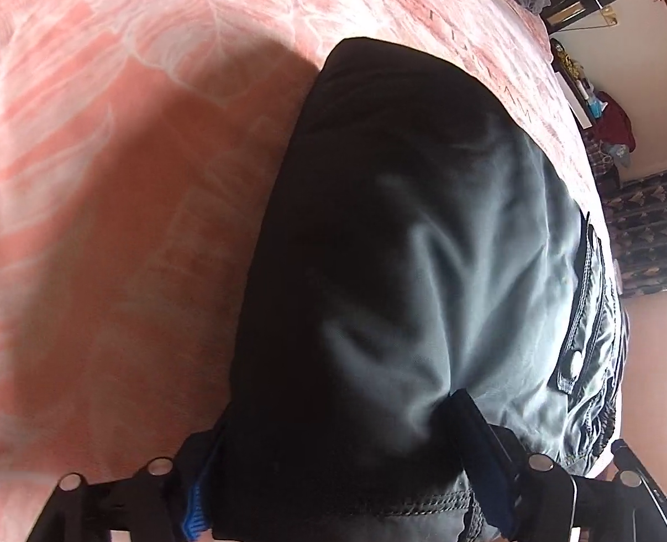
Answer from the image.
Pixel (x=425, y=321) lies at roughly 101 mm from the camera.
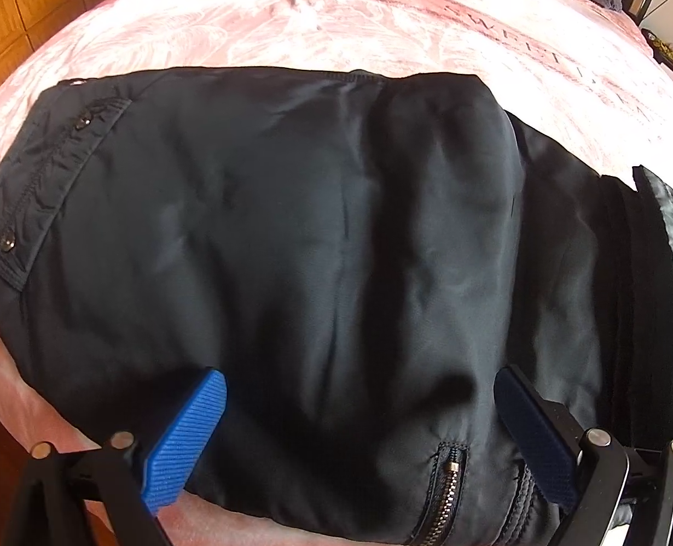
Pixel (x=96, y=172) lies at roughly 129 mm from the camera.
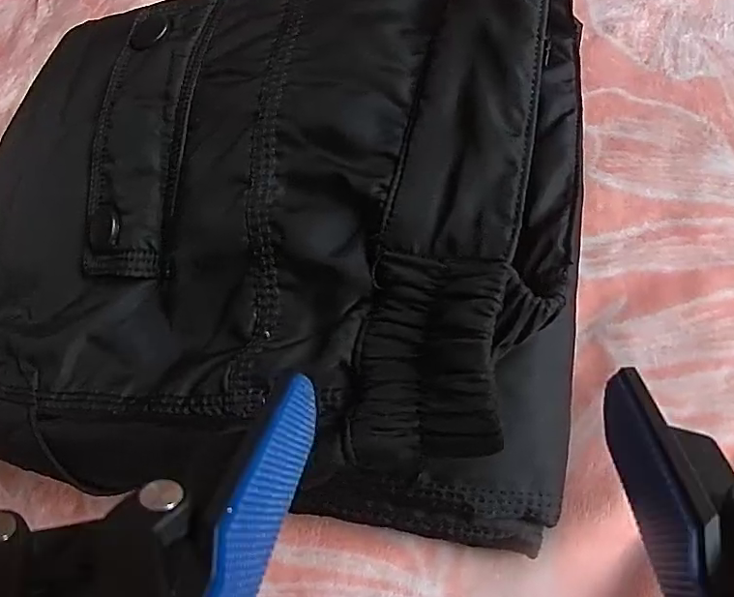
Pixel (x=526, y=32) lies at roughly 153 mm from the camera.
